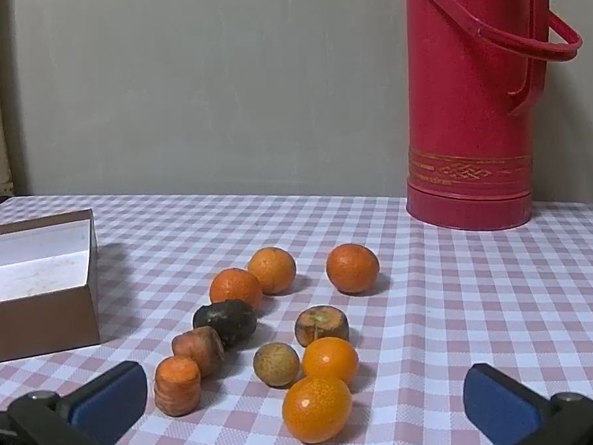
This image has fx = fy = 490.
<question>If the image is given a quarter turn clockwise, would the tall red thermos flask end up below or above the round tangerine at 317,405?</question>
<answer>Below</answer>
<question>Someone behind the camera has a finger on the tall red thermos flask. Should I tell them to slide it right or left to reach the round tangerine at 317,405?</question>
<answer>Left</answer>
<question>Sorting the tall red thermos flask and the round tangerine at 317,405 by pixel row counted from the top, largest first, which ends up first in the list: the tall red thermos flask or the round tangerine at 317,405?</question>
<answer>The round tangerine</answer>
